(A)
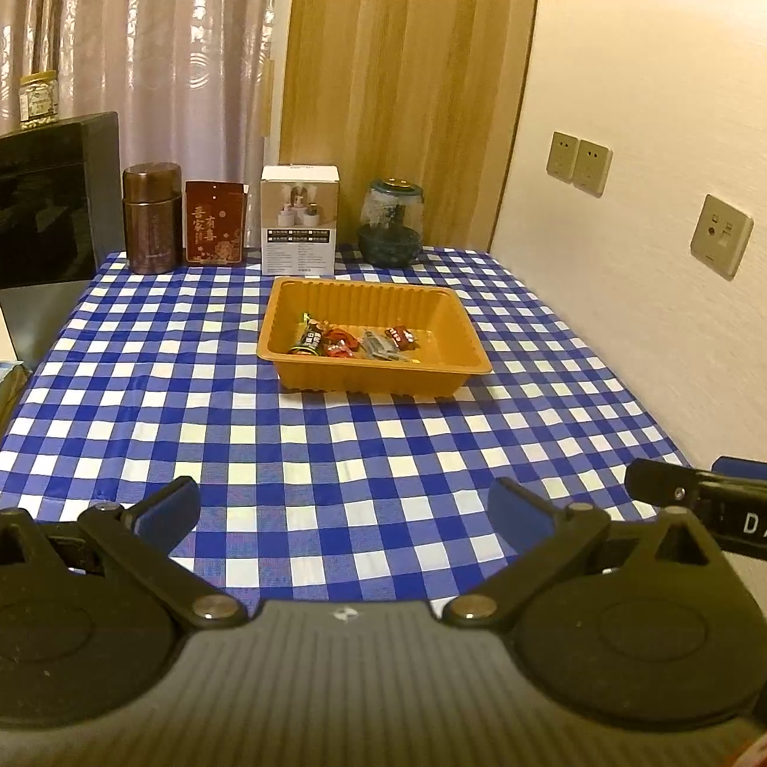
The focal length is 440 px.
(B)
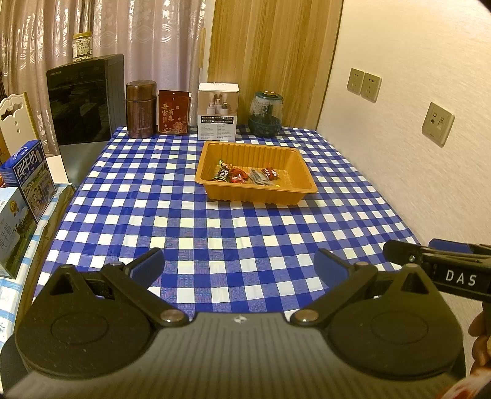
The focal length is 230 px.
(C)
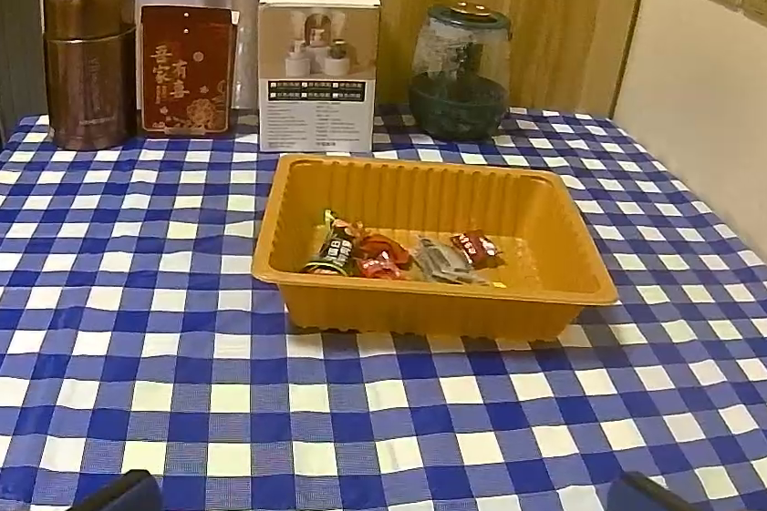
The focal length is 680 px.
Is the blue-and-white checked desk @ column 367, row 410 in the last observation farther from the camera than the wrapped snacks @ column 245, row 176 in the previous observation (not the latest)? no
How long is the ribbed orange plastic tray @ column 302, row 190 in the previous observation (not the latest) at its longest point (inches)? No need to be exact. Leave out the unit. 11
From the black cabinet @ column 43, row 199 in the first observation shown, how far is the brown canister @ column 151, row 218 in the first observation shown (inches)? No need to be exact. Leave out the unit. 14
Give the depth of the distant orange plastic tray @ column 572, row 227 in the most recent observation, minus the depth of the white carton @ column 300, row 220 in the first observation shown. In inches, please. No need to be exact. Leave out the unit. -6
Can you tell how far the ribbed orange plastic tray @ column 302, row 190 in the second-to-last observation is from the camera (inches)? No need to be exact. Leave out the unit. 19
